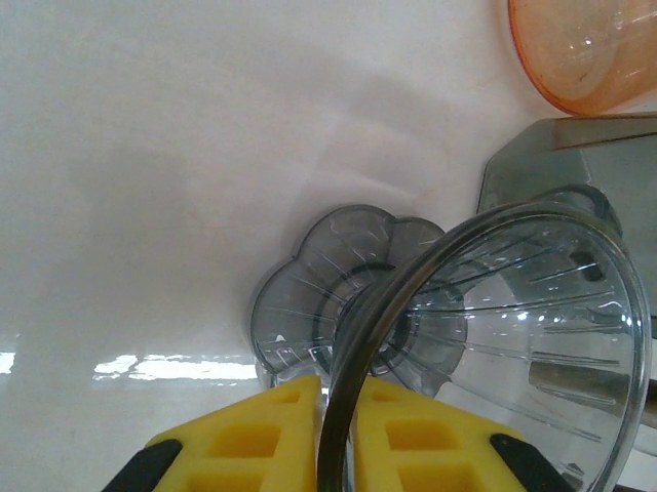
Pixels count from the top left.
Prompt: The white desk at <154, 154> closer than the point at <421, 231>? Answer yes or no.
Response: yes

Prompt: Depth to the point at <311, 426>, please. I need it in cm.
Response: about 6.9 cm

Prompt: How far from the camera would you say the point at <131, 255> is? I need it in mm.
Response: about 132 mm

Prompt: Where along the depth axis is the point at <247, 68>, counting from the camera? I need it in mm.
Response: about 138 mm

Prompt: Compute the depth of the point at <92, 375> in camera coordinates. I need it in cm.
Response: about 13.2 cm

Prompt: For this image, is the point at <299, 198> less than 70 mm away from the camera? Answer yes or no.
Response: no

